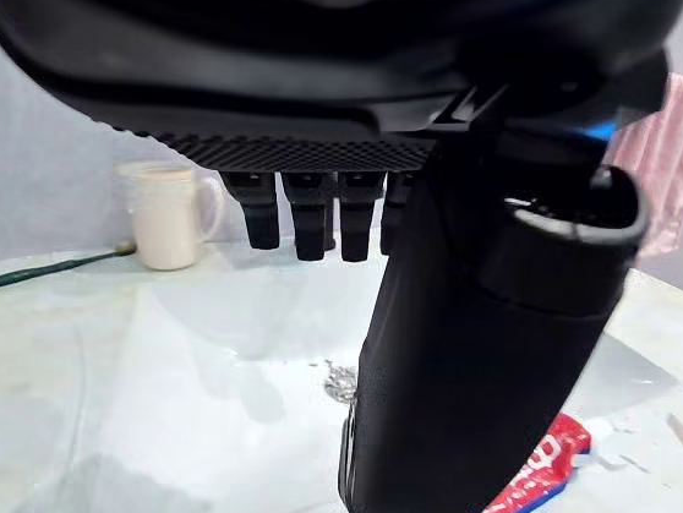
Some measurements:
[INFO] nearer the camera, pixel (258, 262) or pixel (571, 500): pixel (571, 500)
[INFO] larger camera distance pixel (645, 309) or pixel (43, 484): pixel (645, 309)
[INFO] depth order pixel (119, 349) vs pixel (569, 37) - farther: pixel (119, 349)
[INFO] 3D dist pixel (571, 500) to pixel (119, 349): 39.6 centimeters
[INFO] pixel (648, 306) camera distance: 40.7 centimeters
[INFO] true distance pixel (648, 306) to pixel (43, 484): 58.1 centimeters
